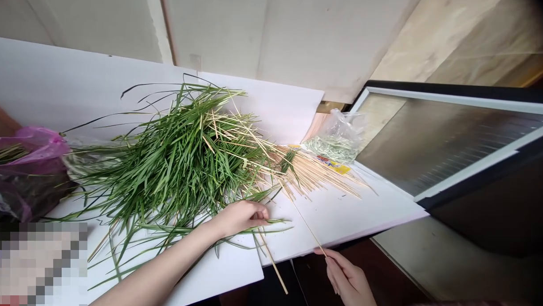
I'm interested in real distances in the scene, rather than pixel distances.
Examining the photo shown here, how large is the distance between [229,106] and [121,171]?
16.96 inches

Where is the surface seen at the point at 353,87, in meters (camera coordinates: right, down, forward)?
(0.381, -0.408, 0.700)

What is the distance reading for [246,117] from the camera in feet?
1.618

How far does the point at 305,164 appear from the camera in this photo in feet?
2.039

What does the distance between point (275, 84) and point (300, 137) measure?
369 millimetres

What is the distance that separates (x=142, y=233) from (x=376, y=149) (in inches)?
37.83

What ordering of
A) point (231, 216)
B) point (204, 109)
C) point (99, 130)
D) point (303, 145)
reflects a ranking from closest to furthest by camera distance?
1. point (231, 216)
2. point (204, 109)
3. point (99, 130)
4. point (303, 145)

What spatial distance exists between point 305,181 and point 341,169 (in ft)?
0.710

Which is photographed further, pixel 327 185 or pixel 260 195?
pixel 327 185

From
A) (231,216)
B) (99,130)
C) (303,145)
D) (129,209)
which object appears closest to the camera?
(231,216)

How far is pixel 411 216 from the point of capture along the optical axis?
1.514 ft

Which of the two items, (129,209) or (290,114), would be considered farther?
(290,114)

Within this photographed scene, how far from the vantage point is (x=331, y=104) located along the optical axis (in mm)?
868

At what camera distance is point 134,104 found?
1.357ft

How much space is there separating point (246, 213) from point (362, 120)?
27.85 inches

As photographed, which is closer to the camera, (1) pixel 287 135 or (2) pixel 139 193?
(2) pixel 139 193

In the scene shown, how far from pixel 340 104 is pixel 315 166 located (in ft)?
1.801

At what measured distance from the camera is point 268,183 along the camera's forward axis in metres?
0.452

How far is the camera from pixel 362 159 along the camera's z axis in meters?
0.787

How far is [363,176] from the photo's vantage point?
24.70 inches

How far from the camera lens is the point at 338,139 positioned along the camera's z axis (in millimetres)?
672

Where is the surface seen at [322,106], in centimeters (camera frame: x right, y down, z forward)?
(26.1, -31.7, 76.0)

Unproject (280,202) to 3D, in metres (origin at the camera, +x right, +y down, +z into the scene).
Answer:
(0.024, 0.191, 0.405)
